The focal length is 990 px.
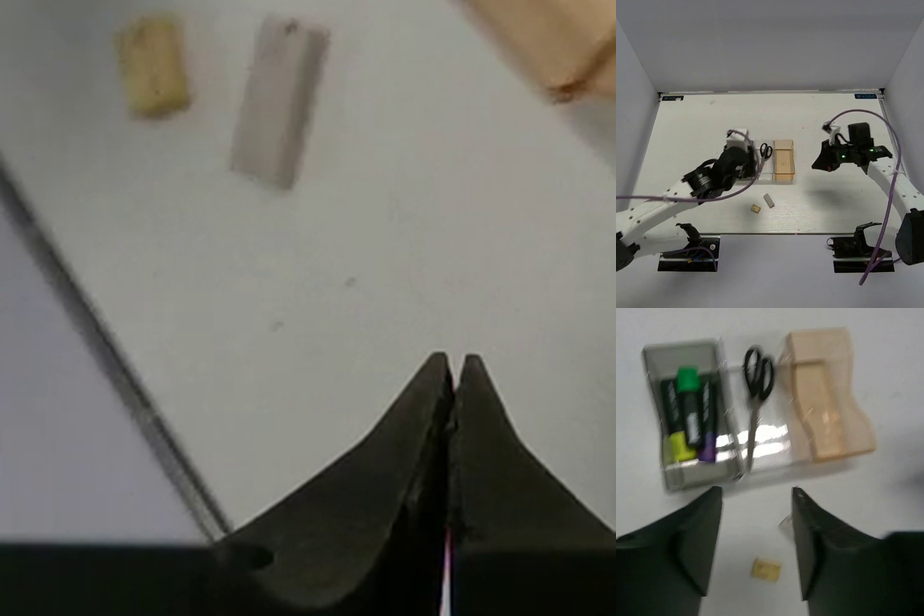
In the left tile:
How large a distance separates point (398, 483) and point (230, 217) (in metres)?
0.271

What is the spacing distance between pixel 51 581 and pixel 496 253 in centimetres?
26.5

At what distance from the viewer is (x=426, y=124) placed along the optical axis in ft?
0.999

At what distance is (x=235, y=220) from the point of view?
35.8 cm

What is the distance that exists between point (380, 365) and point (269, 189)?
0.240 feet

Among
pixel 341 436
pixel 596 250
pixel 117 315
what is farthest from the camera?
pixel 117 315

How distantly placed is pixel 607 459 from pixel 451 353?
0.193 ft

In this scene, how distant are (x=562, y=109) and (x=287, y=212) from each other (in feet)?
0.351

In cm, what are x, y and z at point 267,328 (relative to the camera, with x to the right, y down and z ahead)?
(-1.3, 0.7, 35.2)

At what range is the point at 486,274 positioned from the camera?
295mm

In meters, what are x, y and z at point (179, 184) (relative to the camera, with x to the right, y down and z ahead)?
(-0.045, -0.045, 0.374)

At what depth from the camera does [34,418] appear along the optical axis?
0.435 meters

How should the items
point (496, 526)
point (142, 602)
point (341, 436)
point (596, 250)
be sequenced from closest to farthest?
1. point (142, 602)
2. point (496, 526)
3. point (596, 250)
4. point (341, 436)

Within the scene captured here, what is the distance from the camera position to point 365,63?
1.040 feet

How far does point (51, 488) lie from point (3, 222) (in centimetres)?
11.2

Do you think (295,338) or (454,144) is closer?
(454,144)

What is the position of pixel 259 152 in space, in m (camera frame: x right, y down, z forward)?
(-0.015, -0.052, 0.337)

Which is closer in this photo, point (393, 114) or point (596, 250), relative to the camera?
point (596, 250)

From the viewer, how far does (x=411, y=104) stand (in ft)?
1.008

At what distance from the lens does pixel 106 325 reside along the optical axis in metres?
0.406

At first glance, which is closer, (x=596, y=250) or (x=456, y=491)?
(x=456, y=491)

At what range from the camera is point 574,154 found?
10.76 inches

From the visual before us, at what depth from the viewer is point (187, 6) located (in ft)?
1.197
